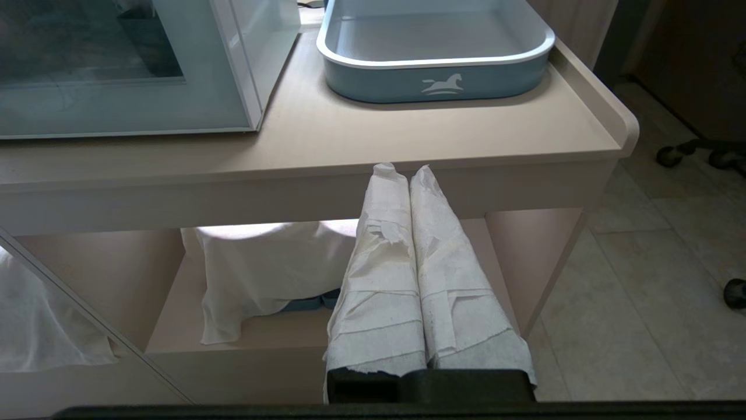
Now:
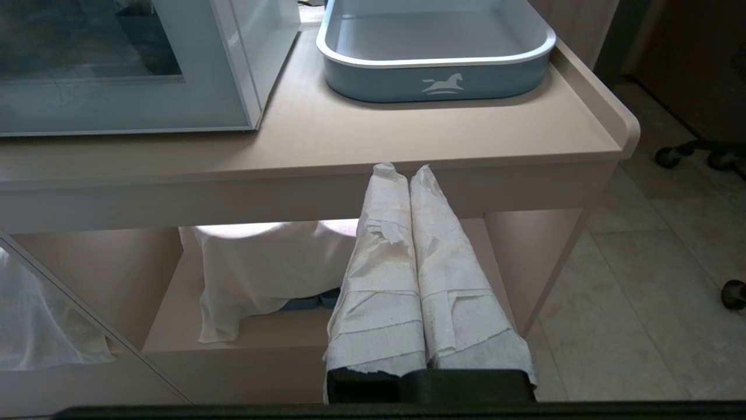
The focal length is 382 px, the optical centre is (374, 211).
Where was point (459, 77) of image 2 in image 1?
[458, 77]
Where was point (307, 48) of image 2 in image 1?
[307, 50]
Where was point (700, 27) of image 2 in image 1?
[700, 26]
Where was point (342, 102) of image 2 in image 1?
[342, 103]
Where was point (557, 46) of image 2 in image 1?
[556, 46]
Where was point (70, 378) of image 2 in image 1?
[73, 379]
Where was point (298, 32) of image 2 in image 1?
[298, 34]
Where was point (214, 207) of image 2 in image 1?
[216, 208]
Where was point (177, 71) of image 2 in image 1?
[178, 73]
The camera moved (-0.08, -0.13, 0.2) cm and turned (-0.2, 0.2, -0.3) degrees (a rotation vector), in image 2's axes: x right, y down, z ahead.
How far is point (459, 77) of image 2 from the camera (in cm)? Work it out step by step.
Match in image 1: (458, 77)
Lens distortion: small
Corrected for the turn = (458, 77) rotated by (0.2, -0.2, 0.3) degrees = (457, 76)
Shift in x = 457 - 459 = -2 px, too small to triangulate
Depth by eye ≈ 51.1 cm
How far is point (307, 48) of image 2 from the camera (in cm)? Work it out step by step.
Match in image 1: (307, 50)
Lens distortion: small
Corrected for the turn = (307, 50) rotated by (0.2, -0.2, 0.3) degrees = (306, 48)
Shift in x = 306 - 307 = -1 px, too small to triangulate
Depth by eye ≈ 66.7 cm
